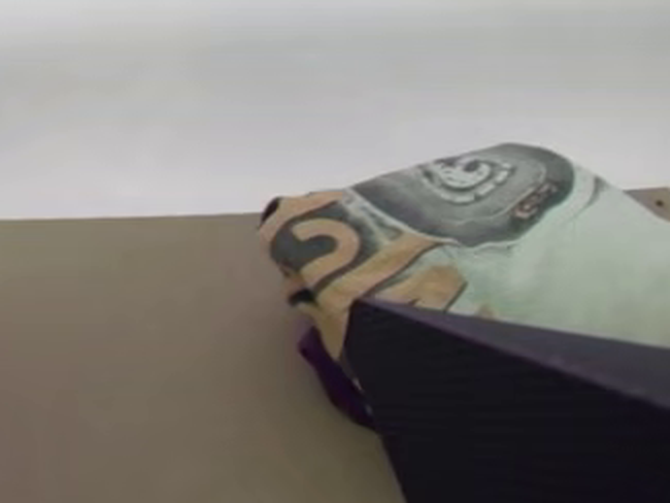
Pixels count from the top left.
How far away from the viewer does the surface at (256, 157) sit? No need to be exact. Approximately 559 mm
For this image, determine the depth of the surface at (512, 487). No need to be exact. Approximately 77 mm
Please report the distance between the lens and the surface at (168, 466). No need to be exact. Approximately 356 mm
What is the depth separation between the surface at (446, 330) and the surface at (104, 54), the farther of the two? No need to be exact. Approximately 387 mm
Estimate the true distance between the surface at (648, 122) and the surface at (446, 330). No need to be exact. Approximately 603 mm
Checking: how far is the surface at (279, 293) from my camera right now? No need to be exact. Approximately 449 mm
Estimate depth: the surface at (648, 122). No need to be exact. Approximately 609 mm
